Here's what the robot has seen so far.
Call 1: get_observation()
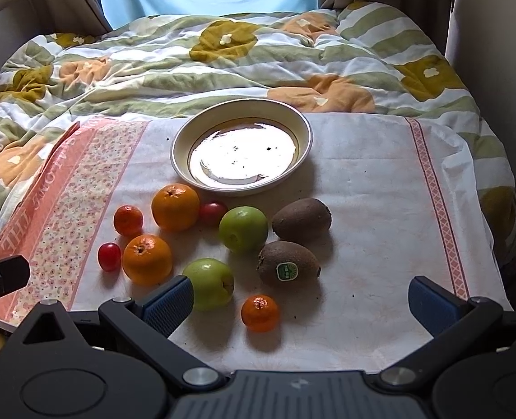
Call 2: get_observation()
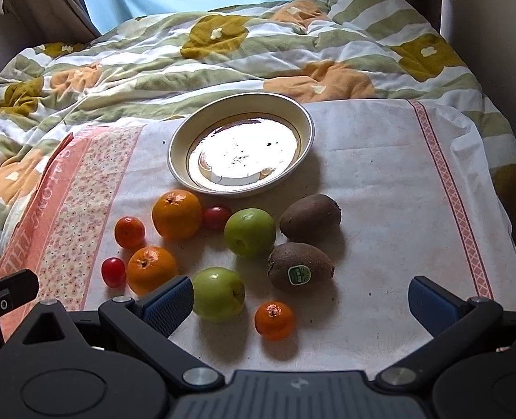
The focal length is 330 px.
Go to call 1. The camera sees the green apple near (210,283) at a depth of 12.6 inches.
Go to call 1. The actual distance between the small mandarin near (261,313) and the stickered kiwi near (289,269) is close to 2.0 inches.
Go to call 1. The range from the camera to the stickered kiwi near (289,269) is 12.6 inches.
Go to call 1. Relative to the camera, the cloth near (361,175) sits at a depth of 17.2 inches.
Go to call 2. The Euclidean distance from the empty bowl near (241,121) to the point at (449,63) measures 25.4 inches.
